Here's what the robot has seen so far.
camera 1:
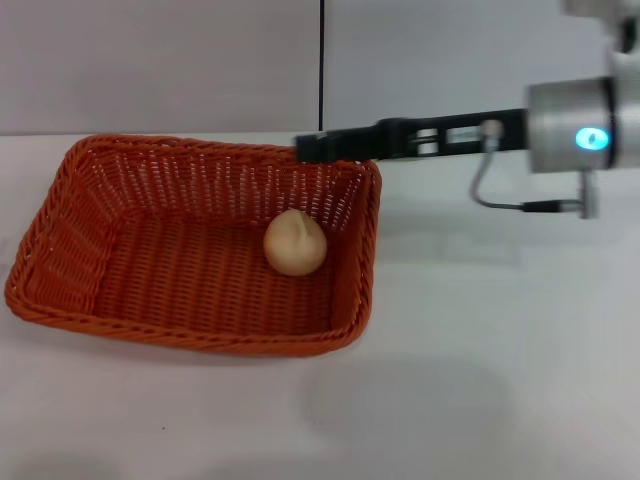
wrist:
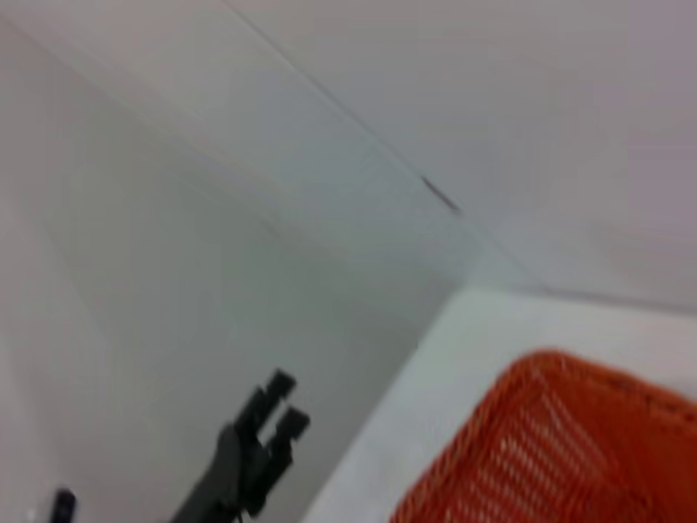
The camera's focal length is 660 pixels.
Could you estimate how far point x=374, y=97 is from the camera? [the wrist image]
That's 48.5 cm.
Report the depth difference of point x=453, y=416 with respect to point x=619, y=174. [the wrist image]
Point x=453, y=416 is 25.3 cm farther back.
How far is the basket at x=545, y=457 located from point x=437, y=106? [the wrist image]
~23.7 cm
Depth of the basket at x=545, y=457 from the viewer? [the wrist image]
The basket at x=545, y=457 sits about 42.1 cm away.
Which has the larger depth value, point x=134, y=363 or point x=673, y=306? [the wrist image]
My answer is point x=134, y=363.
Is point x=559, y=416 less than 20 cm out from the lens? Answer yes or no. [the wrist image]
no
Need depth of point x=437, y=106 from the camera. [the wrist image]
43.8 cm.
